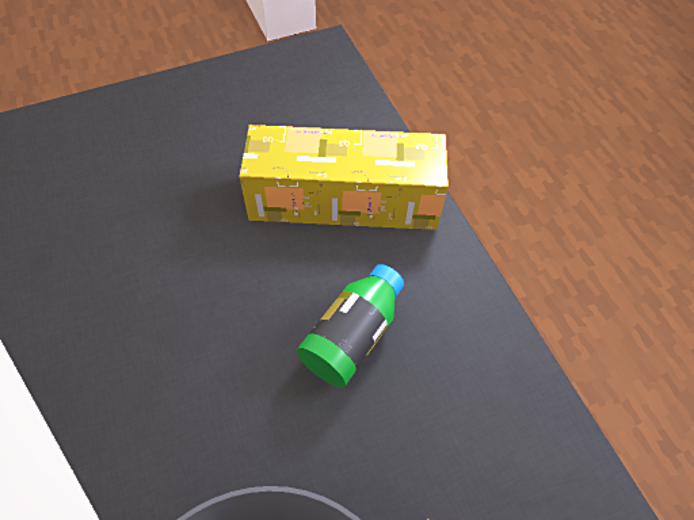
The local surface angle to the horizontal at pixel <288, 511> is 81 deg.
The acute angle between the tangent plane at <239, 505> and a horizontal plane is 85 deg.
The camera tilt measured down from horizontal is 58 deg.
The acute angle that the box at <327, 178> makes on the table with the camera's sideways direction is 3 deg.
